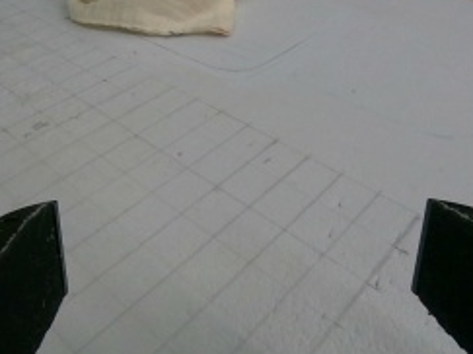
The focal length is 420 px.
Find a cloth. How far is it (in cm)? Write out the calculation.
Position in the image: (158, 0)
Edge pixels: (67, 3), (234, 3)
Apparent span = 234 - 67 = 167 px
True span ≈ 13.2 cm
Depth = focal length · true span / apparent span = 420 · 13.2 / 167 = 33.2 cm
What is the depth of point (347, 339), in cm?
14.7
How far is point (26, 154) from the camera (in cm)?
21.9
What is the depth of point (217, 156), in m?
0.22
